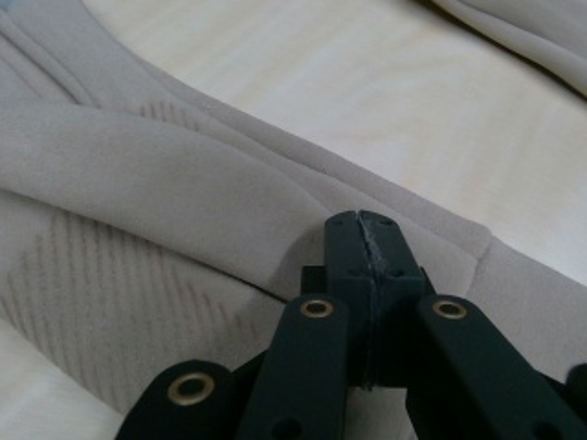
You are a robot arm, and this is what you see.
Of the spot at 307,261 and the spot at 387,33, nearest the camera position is the spot at 307,261.
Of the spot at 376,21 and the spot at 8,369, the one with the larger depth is the spot at 376,21.
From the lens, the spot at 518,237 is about 12.1 centimetres away.
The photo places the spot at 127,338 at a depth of 9.2 centimetres.
